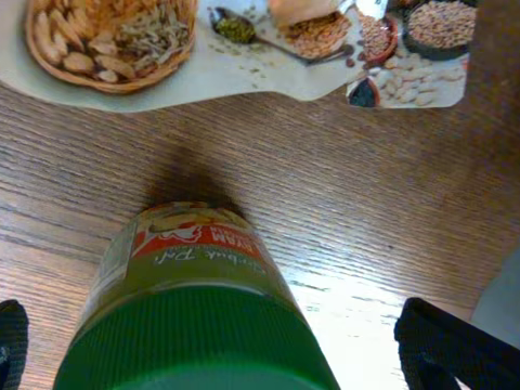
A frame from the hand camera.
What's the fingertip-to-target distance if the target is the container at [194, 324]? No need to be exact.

0.03m, roughly.

